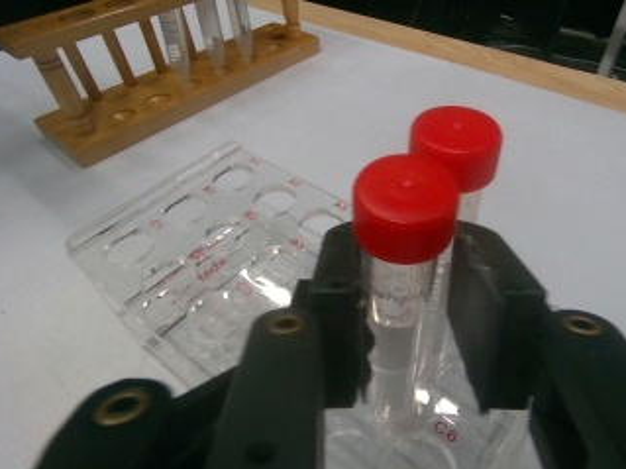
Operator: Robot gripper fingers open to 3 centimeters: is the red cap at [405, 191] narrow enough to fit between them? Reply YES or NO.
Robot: YES.
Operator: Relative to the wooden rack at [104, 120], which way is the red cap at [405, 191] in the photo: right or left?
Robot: right
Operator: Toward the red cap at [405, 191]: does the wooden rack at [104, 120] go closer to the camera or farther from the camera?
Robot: closer
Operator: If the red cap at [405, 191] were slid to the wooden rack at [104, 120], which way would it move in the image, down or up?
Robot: up
